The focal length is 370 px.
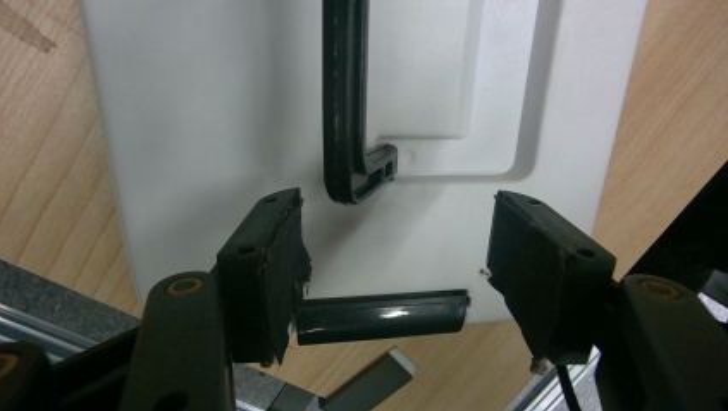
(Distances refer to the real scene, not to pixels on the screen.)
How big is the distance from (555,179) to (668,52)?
0.09m

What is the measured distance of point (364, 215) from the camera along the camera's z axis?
5.13 inches

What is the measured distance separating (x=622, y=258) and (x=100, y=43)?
0.23 m

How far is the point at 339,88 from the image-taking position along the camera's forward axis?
0.222ft

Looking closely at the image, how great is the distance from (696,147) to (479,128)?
0.12 metres

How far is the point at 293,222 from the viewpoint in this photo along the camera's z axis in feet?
0.30

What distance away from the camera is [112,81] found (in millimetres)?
108

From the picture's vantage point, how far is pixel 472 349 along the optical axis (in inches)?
7.36

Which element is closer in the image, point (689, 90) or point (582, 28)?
point (582, 28)

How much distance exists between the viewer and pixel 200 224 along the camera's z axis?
0.404 ft

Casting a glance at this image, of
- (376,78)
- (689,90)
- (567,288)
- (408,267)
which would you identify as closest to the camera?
(567,288)

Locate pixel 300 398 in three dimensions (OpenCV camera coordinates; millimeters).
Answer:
(-32, 96, 185)

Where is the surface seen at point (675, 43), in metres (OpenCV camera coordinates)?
(0.132, -0.069, 0.158)

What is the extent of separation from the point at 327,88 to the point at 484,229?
0.09 metres

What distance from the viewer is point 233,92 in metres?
0.11

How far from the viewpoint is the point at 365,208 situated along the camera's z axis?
0.13 meters

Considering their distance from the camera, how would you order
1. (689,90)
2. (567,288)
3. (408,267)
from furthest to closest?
(689,90) → (408,267) → (567,288)

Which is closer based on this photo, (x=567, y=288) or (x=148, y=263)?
(x=567, y=288)

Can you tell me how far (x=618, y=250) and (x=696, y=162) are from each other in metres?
0.05

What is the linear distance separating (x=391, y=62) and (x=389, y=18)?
0.01 meters

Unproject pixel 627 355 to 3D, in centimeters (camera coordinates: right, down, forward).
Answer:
(4.6, 2.6, 6.4)

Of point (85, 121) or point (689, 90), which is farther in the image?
point (689, 90)

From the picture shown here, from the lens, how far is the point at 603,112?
0.432 ft
